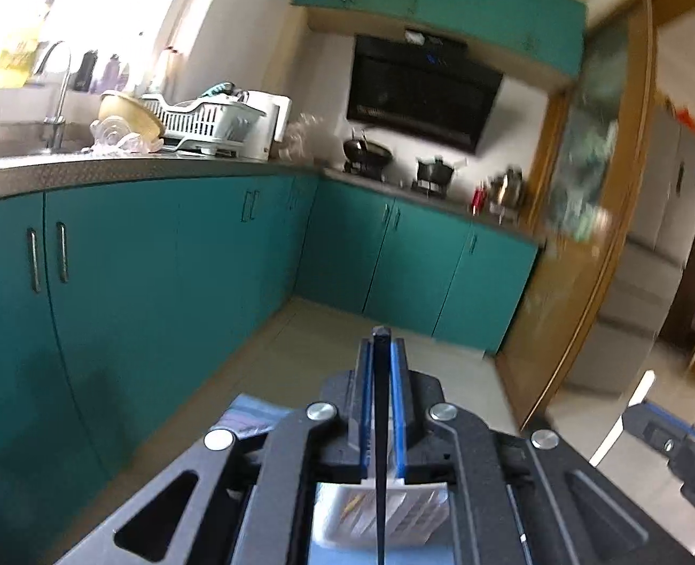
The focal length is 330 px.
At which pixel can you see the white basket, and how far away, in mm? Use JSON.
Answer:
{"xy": [417, 513], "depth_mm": 263}

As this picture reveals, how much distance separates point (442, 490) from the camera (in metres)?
0.244

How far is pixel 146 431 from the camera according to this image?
73.7 centimetres

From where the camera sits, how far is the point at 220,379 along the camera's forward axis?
45.40 inches

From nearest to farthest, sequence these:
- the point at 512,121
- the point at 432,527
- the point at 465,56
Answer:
the point at 432,527 < the point at 465,56 < the point at 512,121

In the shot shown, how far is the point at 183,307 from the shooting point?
0.836 metres

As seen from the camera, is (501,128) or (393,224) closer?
(393,224)

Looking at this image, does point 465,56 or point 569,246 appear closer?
point 569,246

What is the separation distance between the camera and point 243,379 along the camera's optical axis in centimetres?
119.6

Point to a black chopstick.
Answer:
(380, 460)

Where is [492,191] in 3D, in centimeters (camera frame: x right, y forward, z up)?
(93.0, 191.7, 58.7)

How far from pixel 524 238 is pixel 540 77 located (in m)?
1.095

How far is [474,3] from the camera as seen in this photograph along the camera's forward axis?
1279mm

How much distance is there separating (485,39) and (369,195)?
3.784 ft

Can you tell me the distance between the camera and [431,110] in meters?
1.793

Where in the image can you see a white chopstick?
(611, 439)

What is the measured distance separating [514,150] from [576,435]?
183.1 centimetres

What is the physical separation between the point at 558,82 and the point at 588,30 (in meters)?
0.445

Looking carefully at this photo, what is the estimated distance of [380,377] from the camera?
0.374 feet

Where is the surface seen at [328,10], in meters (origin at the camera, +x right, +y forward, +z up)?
(-0.165, 1.501, 1.639)
